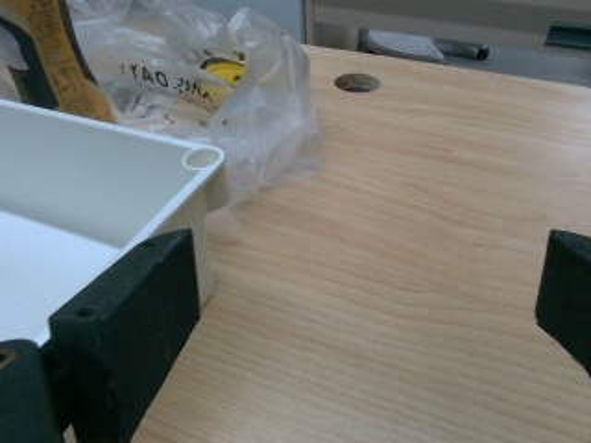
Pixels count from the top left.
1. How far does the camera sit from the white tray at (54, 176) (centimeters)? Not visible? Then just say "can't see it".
25 cm
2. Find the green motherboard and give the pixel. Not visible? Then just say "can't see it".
can't see it
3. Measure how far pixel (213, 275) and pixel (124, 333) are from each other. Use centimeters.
16 cm
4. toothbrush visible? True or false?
False
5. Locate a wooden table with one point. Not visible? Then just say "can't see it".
(458, 205)
